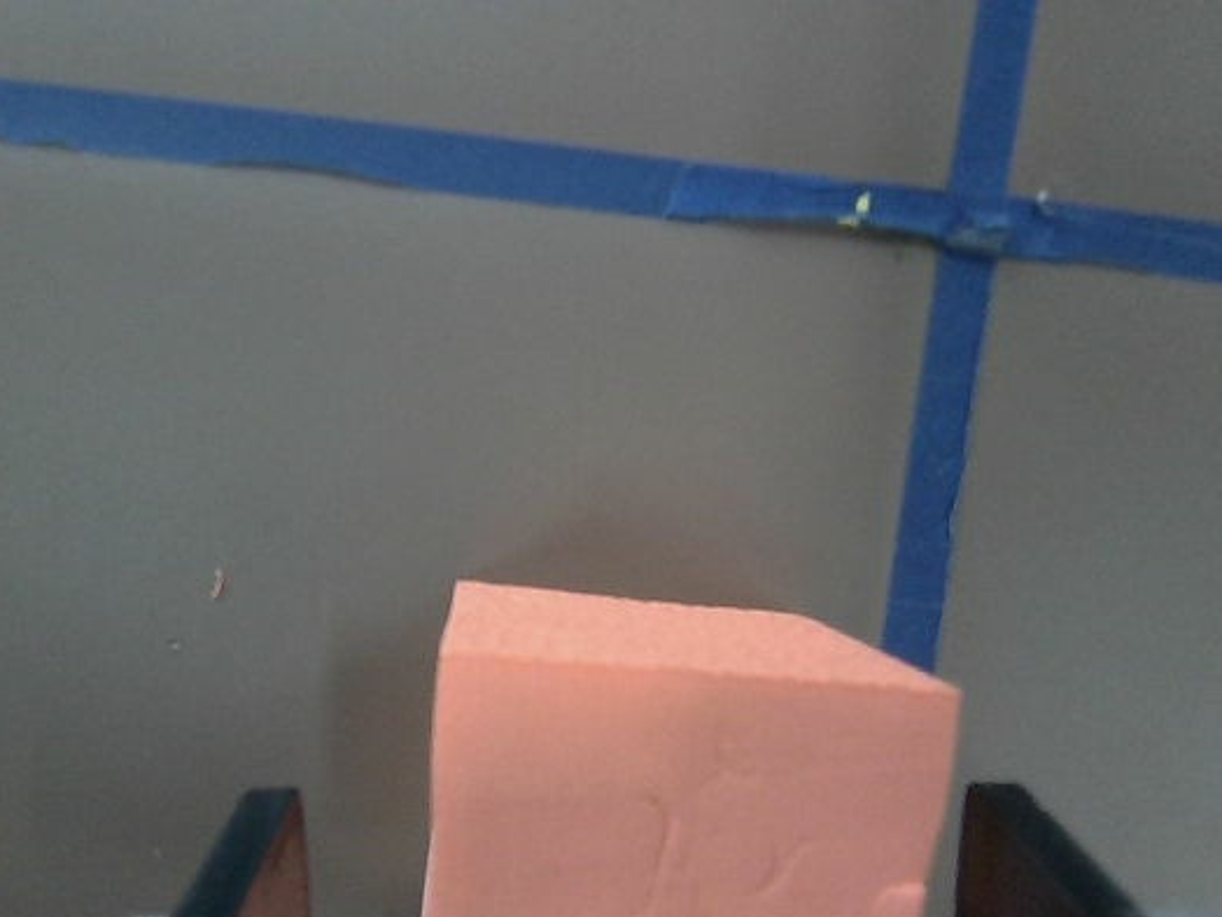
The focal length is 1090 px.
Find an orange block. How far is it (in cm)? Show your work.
Location: (689, 799)
Edges: (432, 850), (922, 894)
Size in the image = sqrt((922 - 432)^2 + (894 - 850)^2) = 492 px
Physical size: about 5.7 cm
Distance from the camera = focal length * physical size / size in the image = 1090 * 5.7 / 492 = 12.6 cm
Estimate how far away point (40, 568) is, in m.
0.178
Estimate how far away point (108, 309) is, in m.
0.174
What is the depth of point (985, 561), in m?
0.185
